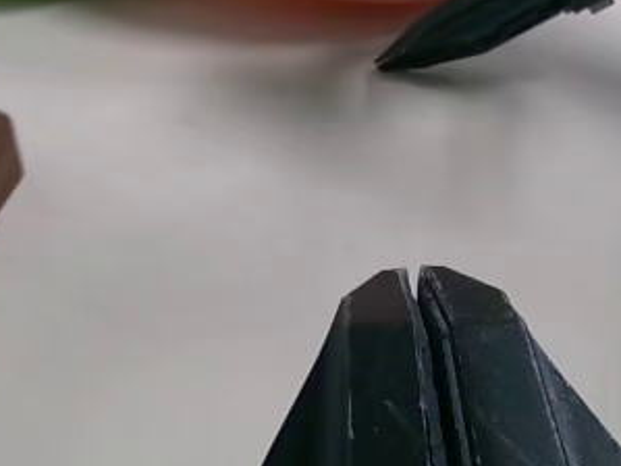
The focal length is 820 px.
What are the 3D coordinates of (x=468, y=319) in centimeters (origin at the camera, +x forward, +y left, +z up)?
(7.9, -1.5, -0.8)

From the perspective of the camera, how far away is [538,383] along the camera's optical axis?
72 mm

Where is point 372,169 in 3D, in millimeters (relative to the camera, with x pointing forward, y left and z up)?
(261, -20, 20)

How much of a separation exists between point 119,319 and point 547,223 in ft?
0.409

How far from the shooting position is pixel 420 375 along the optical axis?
7.2 centimetres

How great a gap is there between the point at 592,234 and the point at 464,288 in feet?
0.542

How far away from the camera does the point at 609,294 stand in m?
0.215

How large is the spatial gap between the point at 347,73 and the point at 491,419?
10.17 inches

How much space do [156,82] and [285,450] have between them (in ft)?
0.838

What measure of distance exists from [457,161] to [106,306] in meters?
0.123

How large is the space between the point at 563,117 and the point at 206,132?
0.413 ft

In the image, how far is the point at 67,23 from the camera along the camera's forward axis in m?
0.346

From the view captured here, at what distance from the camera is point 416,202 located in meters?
0.248

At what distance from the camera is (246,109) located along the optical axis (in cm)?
29.1

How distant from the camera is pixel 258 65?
32.0cm

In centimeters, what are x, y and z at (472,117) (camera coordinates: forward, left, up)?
(28.9, -5.7, 4.1)

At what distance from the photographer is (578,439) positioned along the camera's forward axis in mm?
68

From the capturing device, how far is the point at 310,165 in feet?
0.862
